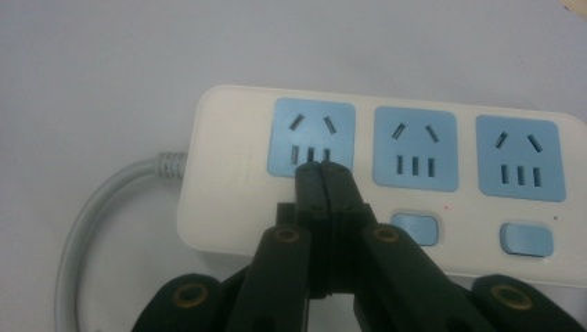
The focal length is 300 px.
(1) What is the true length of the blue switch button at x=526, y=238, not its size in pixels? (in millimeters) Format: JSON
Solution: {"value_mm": 20}
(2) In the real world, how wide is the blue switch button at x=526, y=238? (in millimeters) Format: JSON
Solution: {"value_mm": 11}
